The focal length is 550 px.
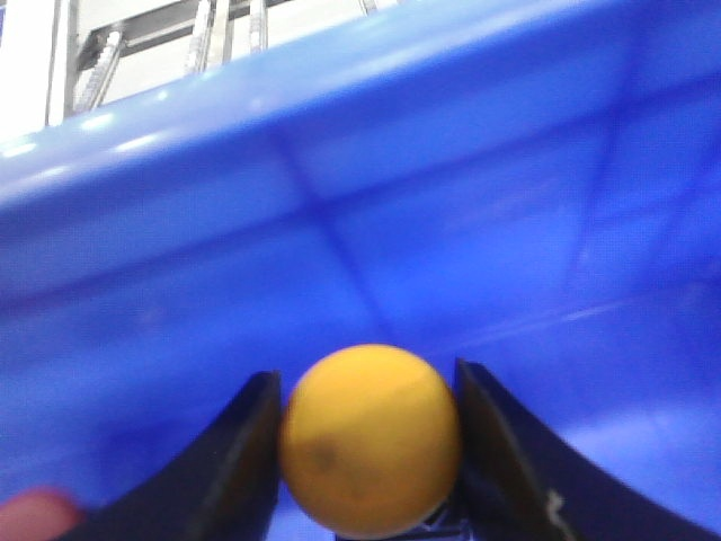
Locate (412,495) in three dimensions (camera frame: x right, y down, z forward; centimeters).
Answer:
(0.8, 3.8, 8.8)

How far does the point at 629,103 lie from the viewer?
0.102m

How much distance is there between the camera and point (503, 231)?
0.442 feet

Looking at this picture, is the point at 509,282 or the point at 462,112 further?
the point at 509,282

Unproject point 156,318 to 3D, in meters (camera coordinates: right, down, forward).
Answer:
(-0.050, 0.014, 0.134)

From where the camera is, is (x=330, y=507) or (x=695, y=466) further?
(x=695, y=466)

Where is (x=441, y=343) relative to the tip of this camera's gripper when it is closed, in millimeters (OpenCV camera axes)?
(27, -1, 84)

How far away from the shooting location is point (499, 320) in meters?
0.194

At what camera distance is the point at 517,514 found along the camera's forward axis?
0.250 feet

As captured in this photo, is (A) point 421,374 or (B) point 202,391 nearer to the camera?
(A) point 421,374

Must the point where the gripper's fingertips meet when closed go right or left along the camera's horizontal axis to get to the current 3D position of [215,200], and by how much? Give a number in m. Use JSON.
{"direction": "left", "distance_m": 0.028}

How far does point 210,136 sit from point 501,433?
0.064 m

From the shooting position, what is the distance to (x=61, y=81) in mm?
398

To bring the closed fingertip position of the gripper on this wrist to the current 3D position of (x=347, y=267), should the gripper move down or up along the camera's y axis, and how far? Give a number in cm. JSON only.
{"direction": "up", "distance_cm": 3.0}

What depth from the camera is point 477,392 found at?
99 mm

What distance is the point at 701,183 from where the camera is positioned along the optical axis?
0.136m

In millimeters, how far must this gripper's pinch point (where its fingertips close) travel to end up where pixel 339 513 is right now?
30

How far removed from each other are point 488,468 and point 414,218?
53 millimetres

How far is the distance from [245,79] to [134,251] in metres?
0.043

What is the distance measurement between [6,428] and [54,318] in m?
0.085

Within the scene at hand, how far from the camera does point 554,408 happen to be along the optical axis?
197 mm

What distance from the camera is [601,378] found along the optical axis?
0.649 feet

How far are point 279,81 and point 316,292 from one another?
0.067 metres

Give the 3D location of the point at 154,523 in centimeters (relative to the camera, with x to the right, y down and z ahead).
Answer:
(-2.5, 3.1, 6.6)

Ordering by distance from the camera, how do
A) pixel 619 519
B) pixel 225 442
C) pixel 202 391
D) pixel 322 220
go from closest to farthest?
pixel 619 519 → pixel 225 442 → pixel 322 220 → pixel 202 391

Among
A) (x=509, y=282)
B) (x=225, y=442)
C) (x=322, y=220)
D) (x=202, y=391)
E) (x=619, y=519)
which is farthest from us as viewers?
(x=202, y=391)

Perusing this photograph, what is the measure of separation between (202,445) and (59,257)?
47mm
